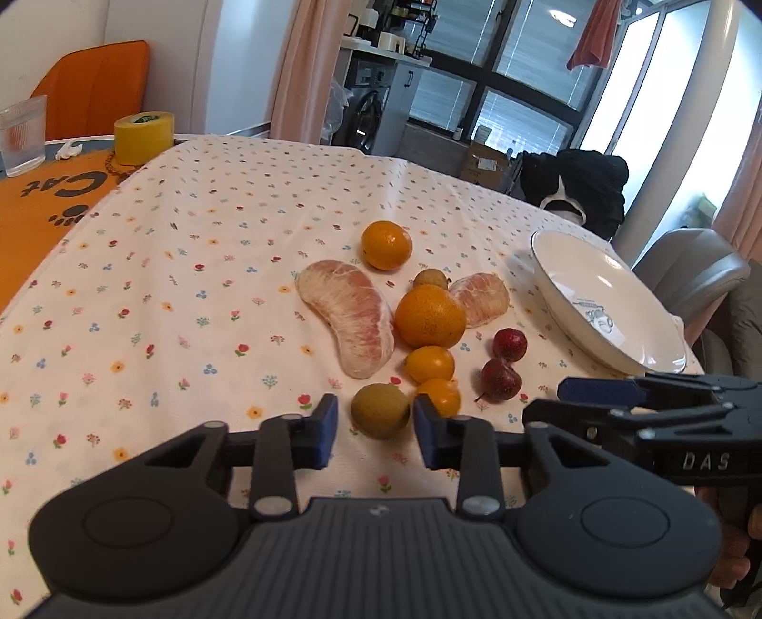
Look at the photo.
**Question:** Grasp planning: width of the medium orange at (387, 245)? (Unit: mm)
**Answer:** around 38 mm

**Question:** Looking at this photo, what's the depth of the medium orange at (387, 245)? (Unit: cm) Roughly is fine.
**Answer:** around 25 cm

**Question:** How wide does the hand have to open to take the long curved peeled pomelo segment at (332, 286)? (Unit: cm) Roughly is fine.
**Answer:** around 4 cm

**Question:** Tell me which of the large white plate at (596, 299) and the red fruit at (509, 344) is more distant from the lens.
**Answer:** the large white plate

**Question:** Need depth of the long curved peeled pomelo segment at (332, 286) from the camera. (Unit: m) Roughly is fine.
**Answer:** around 0.22 m

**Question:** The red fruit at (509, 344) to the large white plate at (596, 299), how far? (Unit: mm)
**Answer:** around 194 mm

